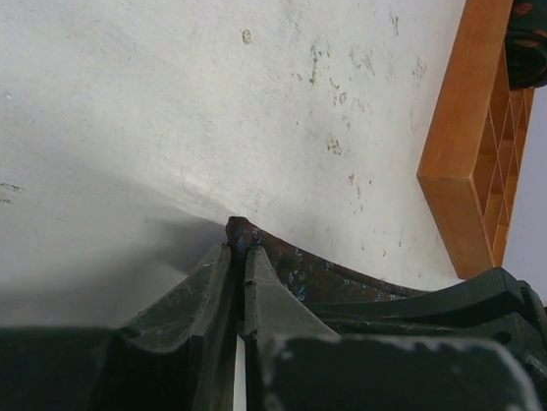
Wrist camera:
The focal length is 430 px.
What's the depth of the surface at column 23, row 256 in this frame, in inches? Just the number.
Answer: 5.0
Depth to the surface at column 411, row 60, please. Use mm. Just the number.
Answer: 375
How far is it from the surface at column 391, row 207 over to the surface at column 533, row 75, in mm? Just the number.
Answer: 251
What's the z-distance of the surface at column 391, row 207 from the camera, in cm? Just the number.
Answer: 36.8
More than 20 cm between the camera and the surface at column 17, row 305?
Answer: no
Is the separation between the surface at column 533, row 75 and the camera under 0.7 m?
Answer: yes
